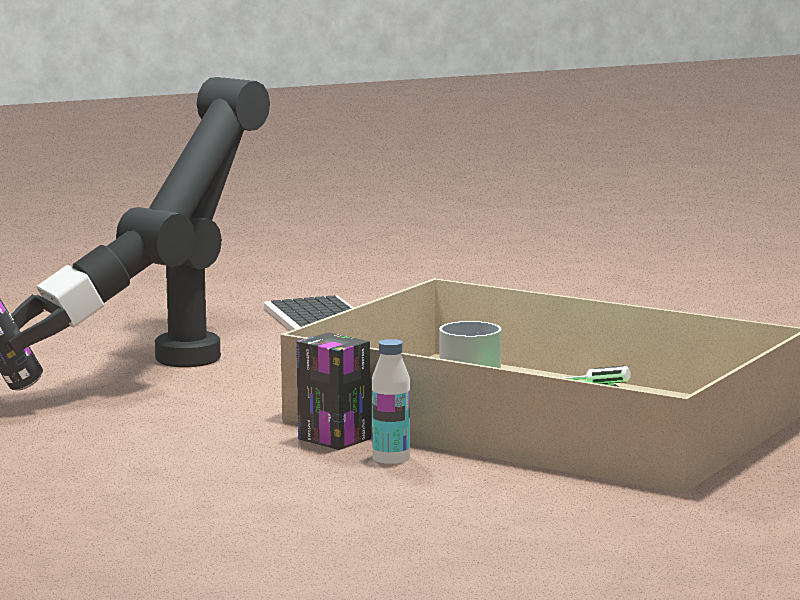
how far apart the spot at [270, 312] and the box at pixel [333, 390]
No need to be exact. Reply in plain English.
The segment joining the spot at [270, 312] and the box at pixel [333, 390] has a length of 75 cm.
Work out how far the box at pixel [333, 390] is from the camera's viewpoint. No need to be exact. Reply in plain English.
The z-distance from the camera to the box at pixel [333, 390] is 263 cm.
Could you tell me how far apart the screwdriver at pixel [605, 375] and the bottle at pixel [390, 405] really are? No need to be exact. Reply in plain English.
The distance from the screwdriver at pixel [605, 375] to the bottle at pixel [390, 405] is 38 cm.
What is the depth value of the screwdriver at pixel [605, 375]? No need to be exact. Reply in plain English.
The distance from the camera to the screwdriver at pixel [605, 375] is 280 cm.
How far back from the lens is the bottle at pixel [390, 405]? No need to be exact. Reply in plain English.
The estimated depth of the bottle at pixel [390, 405] from the camera is 257 cm.
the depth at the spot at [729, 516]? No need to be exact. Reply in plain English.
The distance from the camera to the spot at [729, 516] is 238 cm.
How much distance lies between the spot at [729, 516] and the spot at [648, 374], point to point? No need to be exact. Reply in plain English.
Measured point to point, the spot at [729, 516] and the spot at [648, 374] are 54 cm apart.
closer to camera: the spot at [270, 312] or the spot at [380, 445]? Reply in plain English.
Of the spot at [270, 312] and the spot at [380, 445], the lower depth value goes to the spot at [380, 445].
